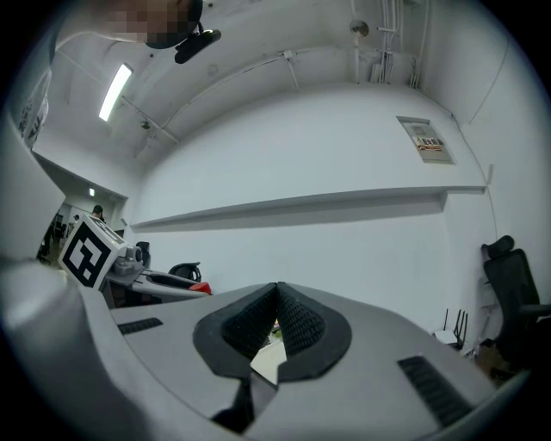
What's nearer the camera in this picture, the spot at x=391, y=284 or the spot at x=250, y=164?
the spot at x=391, y=284
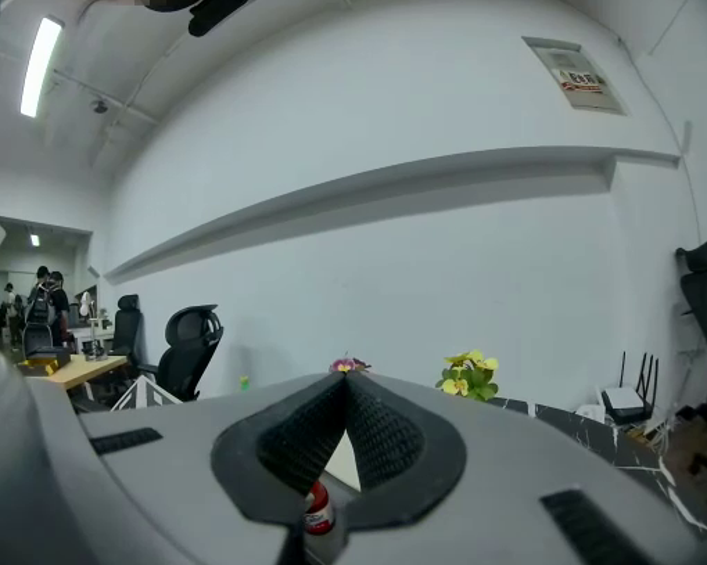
What's nearer the camera in this picture, the spot at x=424, y=333 or the spot at x=196, y=274?
the spot at x=424, y=333
